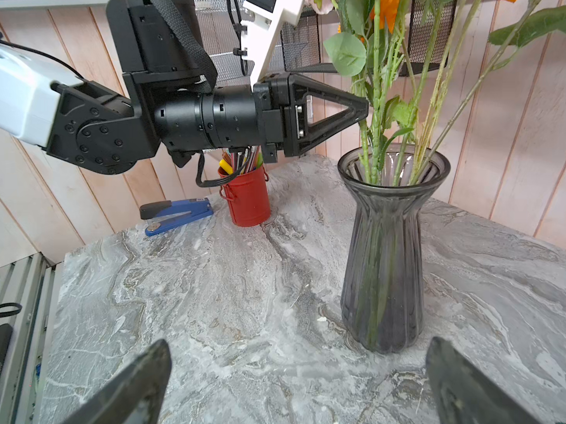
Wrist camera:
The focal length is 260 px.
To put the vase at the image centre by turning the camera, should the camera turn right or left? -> Right
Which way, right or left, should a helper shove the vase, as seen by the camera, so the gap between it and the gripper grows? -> Right
